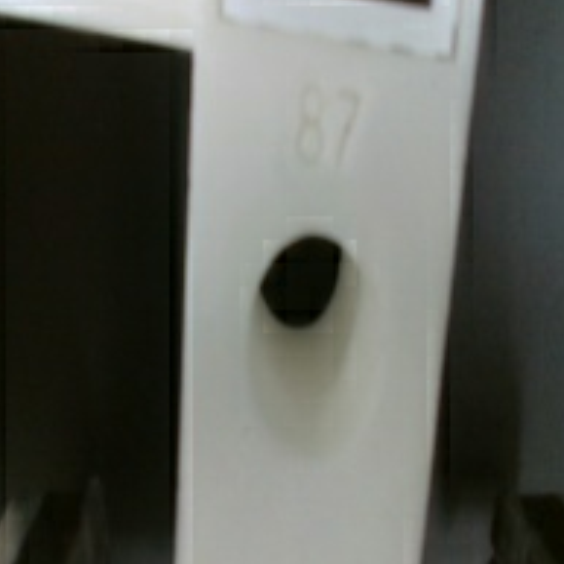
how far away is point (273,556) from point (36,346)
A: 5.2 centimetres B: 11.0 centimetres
A
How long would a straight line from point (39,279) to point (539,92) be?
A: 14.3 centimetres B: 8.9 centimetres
B
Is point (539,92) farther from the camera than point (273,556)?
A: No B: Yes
B
